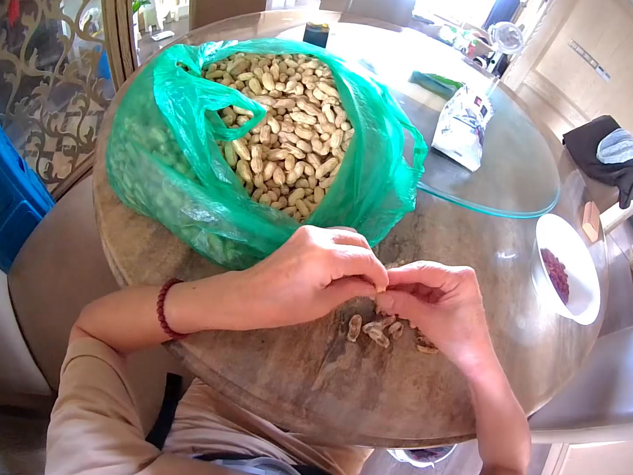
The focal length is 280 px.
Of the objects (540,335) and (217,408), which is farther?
(217,408)

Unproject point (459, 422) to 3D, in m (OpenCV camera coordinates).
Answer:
(0.163, 0.219, 0.239)

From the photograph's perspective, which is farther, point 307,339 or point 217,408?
point 217,408

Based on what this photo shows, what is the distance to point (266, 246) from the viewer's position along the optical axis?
0.240 metres

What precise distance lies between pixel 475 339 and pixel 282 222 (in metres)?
0.197

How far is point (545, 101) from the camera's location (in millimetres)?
1445

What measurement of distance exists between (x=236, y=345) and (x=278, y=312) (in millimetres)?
104

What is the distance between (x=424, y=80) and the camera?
1.885 feet

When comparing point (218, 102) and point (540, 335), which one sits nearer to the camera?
point (218, 102)

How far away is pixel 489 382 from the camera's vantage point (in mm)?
188

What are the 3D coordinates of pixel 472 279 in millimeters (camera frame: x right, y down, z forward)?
(126, 34, 198)

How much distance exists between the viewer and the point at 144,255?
28.4 cm

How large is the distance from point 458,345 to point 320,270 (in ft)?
0.429

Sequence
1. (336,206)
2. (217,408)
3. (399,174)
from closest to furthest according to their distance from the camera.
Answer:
(336,206) < (399,174) < (217,408)

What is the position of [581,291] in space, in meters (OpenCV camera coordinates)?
(0.470, 0.097, 0.317)

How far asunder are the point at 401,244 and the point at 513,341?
0.223 m

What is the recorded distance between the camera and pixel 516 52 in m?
1.372

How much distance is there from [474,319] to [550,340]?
292 mm

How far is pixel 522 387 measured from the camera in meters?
0.264

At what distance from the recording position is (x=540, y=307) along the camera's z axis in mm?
334

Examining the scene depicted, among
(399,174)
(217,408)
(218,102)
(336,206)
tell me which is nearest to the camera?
(218,102)

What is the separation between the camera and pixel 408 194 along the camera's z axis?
303mm

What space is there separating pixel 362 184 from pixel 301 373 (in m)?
0.199
